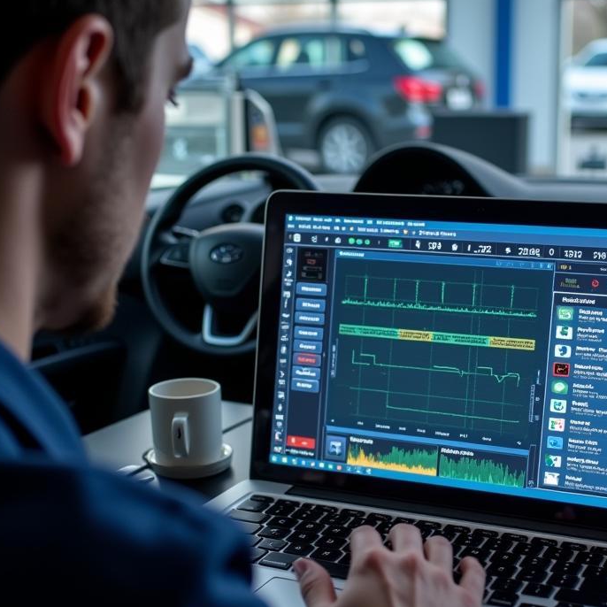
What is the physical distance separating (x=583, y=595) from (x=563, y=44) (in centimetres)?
970

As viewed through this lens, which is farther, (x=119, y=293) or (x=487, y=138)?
(x=487, y=138)

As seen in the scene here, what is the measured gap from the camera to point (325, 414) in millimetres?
1195

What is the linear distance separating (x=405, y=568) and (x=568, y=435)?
0.96 ft

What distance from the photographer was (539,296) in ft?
3.61

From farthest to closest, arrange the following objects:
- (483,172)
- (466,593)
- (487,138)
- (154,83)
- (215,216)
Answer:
(487,138) → (215,216) → (483,172) → (466,593) → (154,83)

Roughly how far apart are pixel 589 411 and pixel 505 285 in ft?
0.53

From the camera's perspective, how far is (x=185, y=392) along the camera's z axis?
1380mm

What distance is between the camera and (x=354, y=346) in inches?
46.6

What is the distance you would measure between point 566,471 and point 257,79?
27.7ft

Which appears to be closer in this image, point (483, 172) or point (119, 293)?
point (483, 172)

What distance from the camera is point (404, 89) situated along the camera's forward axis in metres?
8.37

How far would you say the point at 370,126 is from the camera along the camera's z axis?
28.1 feet

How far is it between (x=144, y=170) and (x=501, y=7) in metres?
9.78

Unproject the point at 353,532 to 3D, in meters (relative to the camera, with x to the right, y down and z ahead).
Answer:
(0.05, 0.21, 0.97)

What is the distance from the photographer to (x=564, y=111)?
10164 millimetres

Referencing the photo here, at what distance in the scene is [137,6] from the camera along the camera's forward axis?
680mm

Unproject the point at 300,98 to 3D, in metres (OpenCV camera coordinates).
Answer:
(-0.02, -1.75, 8.98)

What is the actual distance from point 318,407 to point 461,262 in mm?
235

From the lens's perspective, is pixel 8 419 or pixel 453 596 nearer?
pixel 8 419

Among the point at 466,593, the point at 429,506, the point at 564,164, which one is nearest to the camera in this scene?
the point at 466,593

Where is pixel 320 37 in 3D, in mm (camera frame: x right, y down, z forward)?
(148, -2241, 8868)

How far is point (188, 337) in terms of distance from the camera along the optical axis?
1777 mm
